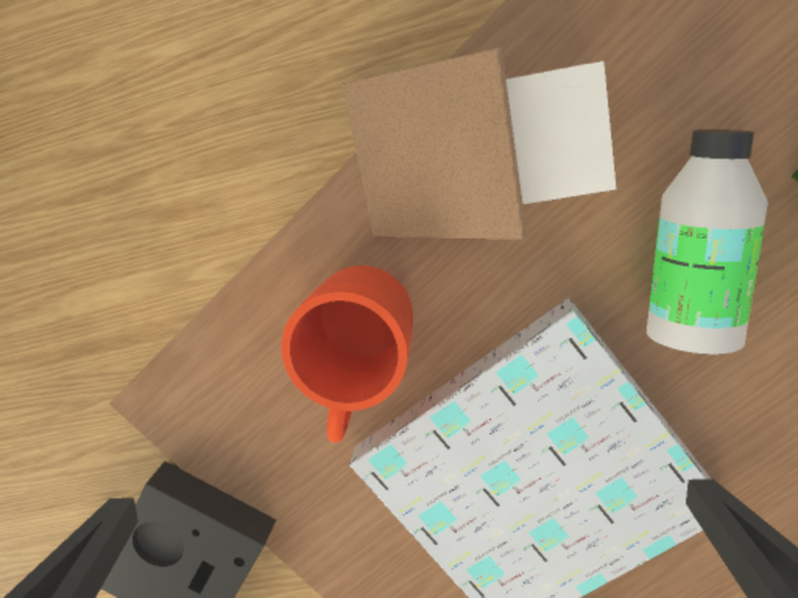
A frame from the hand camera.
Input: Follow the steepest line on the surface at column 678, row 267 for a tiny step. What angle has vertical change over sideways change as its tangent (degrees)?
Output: 46°
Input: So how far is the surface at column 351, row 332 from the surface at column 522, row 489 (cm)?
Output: 15.1 centimetres
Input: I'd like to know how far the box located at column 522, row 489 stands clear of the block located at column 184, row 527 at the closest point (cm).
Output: 8.8 centimetres
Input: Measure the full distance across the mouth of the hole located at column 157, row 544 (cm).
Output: 3.8 centimetres
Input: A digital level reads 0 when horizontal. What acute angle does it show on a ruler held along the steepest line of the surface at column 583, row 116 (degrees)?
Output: 0°
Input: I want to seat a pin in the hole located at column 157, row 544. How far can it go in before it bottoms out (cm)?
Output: 0.7 centimetres
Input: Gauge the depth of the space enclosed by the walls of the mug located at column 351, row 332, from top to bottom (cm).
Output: 6.4 centimetres
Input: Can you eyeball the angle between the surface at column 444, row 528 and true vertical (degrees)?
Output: 90°
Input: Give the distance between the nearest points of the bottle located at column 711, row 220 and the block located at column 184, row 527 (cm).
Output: 29.2 centimetres
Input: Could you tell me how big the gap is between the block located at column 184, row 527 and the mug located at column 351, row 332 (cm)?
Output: 10.9 centimetres
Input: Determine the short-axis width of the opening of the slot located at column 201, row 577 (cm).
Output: 1.0 centimetres
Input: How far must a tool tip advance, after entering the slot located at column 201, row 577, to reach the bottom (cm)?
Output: 1.7 centimetres
